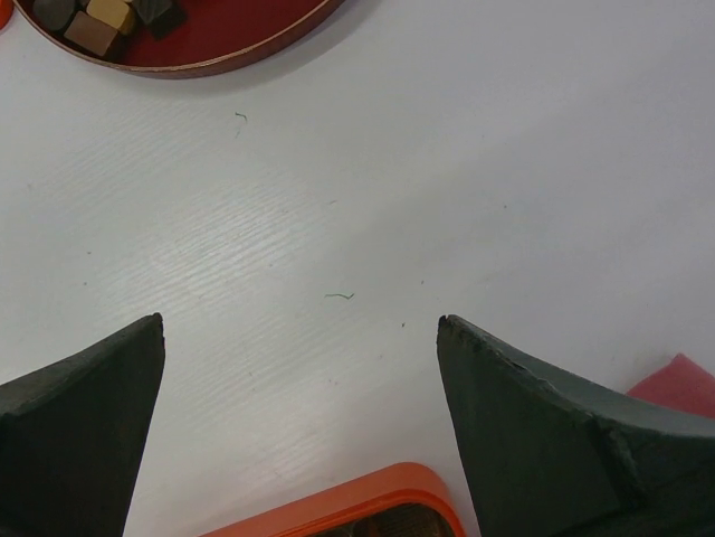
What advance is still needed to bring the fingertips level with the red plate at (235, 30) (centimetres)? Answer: 24.9 cm
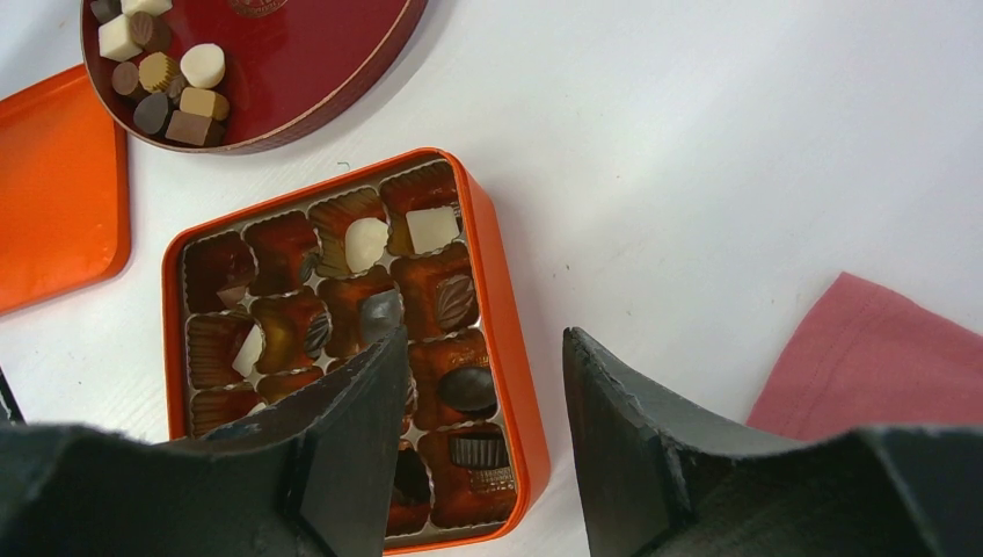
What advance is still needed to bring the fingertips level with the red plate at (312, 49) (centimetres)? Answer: 26.2 cm
